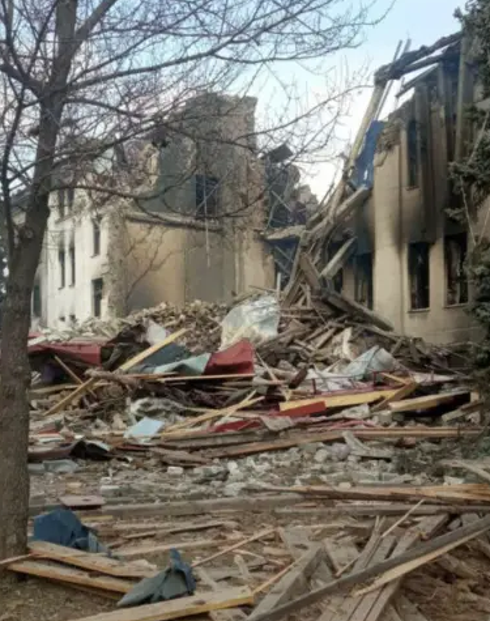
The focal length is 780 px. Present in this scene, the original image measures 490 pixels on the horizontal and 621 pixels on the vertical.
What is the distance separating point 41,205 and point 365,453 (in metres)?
8.37

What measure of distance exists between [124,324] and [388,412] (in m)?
10.4

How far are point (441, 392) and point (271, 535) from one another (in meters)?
10.4

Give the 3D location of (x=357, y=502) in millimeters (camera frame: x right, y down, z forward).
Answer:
(1176, 2020, 8151)

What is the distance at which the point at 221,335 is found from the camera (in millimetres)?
21913

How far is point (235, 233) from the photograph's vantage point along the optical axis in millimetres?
7144

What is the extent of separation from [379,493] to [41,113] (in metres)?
5.08

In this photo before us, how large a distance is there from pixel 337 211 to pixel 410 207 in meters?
2.47

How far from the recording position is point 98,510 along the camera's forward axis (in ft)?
27.1

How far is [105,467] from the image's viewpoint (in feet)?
39.9

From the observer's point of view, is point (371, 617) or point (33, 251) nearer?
point (371, 617)

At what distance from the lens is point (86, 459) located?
12.7m

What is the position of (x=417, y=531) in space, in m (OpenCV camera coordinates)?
(1.42, 1.83, 6.43)

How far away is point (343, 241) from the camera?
25246mm

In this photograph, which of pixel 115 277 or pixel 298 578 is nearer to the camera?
pixel 298 578

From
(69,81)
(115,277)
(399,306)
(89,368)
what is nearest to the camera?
(69,81)

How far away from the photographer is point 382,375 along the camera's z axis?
1781 centimetres

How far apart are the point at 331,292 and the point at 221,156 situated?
678 inches

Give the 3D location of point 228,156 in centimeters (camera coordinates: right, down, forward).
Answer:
(-14, -120, 613)

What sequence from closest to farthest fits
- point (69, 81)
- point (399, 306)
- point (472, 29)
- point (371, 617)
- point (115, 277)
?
point (371, 617)
point (69, 81)
point (472, 29)
point (399, 306)
point (115, 277)

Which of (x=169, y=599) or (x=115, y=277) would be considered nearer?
(x=169, y=599)

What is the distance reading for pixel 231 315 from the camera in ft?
71.4

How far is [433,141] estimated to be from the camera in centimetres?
2120
